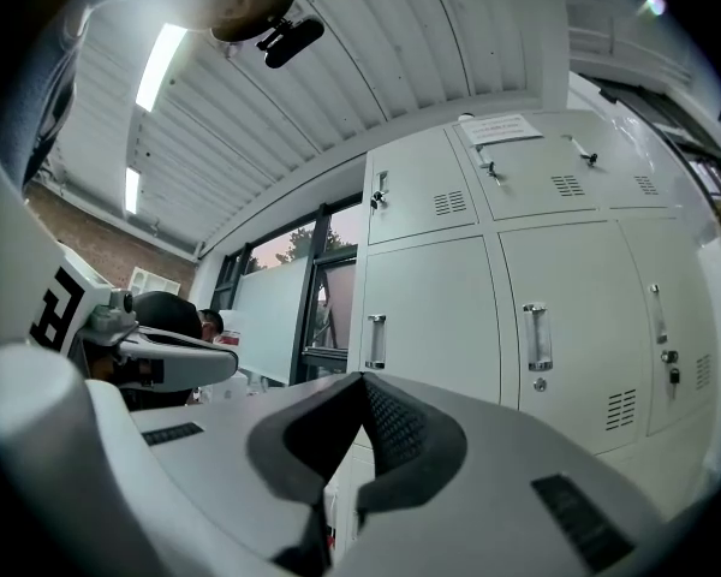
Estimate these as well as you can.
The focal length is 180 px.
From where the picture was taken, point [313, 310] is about 149cm away.
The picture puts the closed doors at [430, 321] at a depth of 31cm.
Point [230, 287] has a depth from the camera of 250cm.
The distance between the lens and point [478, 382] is 24cm.
